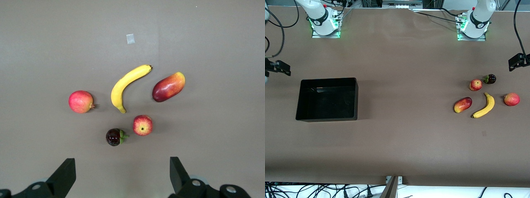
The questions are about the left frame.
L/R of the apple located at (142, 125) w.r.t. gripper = right
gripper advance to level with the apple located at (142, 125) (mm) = 360
